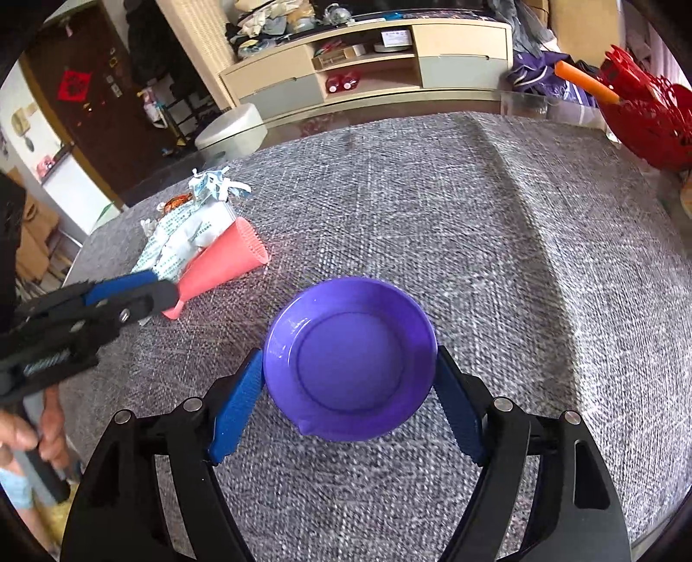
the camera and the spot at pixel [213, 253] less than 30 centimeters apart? yes
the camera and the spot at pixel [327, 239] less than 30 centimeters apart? yes
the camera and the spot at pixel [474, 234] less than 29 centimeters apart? yes
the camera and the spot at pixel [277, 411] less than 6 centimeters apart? no
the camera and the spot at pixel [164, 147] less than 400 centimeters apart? yes
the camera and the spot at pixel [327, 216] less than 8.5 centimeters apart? no
